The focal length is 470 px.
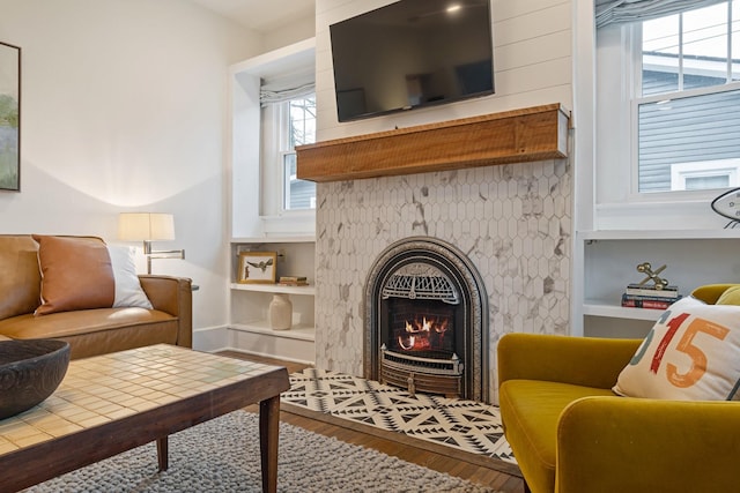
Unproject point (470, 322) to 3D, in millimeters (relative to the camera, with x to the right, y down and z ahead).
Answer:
(551, 420, 2611)

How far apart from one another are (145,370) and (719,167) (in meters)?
2.80

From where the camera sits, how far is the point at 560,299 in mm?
2402

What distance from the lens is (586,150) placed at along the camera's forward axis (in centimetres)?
241

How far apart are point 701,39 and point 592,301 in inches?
59.2

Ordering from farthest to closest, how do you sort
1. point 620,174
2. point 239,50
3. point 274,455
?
point 239,50, point 620,174, point 274,455

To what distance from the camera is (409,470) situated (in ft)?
5.87

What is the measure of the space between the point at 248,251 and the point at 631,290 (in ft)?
9.81

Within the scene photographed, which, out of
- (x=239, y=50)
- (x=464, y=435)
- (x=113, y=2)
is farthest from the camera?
(x=239, y=50)

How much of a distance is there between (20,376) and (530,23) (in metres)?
2.62

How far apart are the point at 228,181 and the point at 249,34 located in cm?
138

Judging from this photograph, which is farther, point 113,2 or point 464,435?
point 113,2

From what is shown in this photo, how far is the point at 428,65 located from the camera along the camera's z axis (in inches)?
105

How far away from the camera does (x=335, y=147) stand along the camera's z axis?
115 inches

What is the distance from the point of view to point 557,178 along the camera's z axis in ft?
7.95

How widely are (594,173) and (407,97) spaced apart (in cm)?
112

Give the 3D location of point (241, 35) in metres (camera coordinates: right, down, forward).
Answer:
(-1.15, -1.89, 4.22)

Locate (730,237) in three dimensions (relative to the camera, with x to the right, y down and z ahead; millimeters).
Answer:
(1572, -40, 2068)

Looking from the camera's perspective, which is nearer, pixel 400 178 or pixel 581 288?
pixel 581 288

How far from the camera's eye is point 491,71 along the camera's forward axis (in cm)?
247

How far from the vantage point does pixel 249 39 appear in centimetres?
429

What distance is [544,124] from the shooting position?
2.23 metres

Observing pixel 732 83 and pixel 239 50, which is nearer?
pixel 732 83
